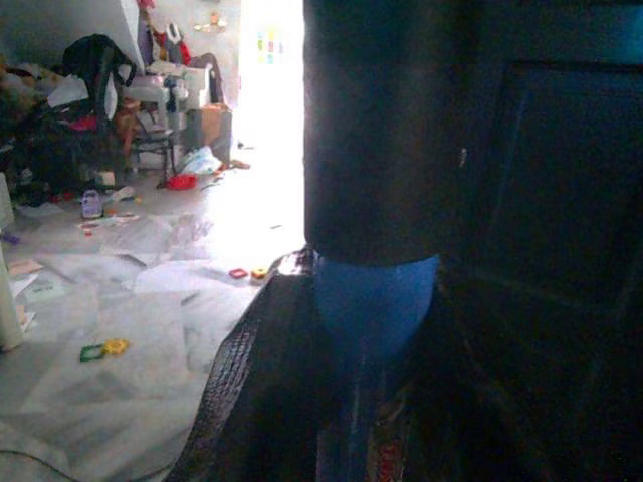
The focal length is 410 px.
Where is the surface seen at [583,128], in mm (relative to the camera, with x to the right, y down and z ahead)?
(379, -156, 592)

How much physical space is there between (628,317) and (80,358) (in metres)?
1.42

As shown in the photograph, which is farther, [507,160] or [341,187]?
[507,160]

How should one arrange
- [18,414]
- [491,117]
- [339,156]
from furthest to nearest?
[18,414] > [491,117] > [339,156]

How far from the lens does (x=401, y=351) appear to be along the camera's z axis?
69 millimetres

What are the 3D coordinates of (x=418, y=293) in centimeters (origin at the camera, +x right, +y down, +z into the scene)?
(1.5, 0.9, 6.6)

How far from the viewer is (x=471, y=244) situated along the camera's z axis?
0.72 meters

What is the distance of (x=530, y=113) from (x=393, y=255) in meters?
0.67

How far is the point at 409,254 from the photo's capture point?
0.202 ft

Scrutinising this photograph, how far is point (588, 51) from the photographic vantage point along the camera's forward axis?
0.57 m

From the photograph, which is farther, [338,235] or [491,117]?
[491,117]

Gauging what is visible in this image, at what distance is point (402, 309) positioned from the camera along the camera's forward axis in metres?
0.07

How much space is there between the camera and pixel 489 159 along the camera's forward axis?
66.9cm

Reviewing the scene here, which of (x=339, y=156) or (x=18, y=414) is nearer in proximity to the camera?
(x=339, y=156)

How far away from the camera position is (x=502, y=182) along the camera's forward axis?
0.67 m

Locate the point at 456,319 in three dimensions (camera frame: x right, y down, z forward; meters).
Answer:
(0.021, 0.013, 0.064)

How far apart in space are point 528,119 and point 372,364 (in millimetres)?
666

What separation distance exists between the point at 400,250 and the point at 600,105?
668mm

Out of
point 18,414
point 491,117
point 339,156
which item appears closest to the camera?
point 339,156

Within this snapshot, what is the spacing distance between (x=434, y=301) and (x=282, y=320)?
0.03m

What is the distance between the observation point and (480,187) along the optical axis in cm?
68.7

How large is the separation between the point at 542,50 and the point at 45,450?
1324 mm

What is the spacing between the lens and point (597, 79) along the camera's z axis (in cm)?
57.1
